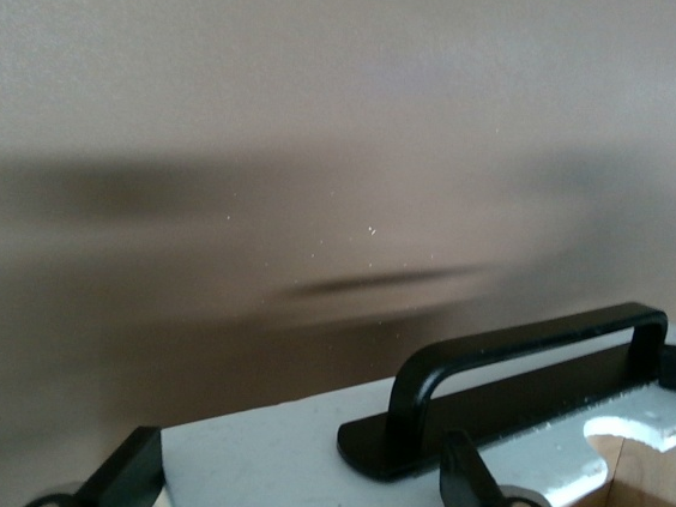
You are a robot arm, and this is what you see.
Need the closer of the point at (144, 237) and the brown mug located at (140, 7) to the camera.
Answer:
The camera can't see the brown mug from here.
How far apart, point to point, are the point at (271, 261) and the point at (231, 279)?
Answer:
0.027 m
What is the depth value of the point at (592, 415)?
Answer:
0.190 m
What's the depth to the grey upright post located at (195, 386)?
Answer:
The camera can't see the grey upright post from here.
